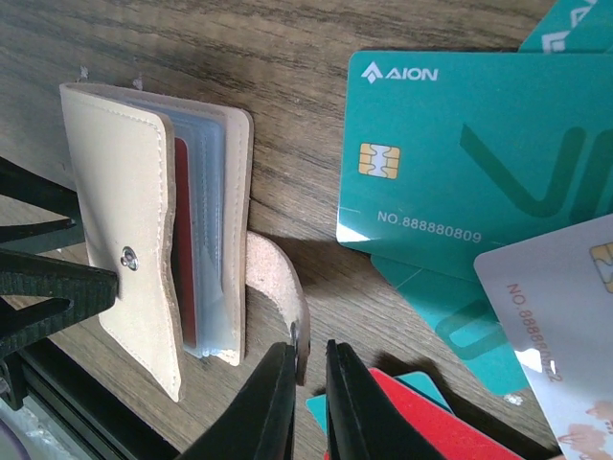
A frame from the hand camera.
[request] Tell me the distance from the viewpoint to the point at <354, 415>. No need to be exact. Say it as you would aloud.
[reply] six centimetres
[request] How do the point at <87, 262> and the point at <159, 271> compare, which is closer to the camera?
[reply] the point at <159, 271>
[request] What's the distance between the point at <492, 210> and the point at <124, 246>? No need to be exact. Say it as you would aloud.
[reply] twelve centimetres
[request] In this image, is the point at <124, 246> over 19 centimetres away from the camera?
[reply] no
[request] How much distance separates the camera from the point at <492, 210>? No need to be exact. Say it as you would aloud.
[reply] nine centimetres
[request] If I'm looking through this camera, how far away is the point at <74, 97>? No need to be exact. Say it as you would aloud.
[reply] thirteen centimetres
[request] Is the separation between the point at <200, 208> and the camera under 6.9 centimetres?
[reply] no
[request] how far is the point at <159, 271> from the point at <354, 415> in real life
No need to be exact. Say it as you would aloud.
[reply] eight centimetres
